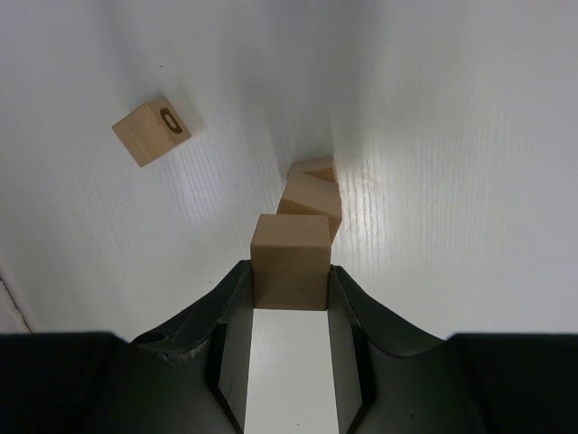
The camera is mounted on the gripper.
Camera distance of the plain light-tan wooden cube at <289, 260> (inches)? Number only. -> 5.2
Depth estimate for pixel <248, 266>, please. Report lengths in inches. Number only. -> 5.5
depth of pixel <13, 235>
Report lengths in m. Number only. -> 0.291
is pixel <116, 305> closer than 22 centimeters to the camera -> no
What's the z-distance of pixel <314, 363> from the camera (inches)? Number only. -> 12.4
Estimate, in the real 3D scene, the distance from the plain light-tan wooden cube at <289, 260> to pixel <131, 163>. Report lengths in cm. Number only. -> 17.9
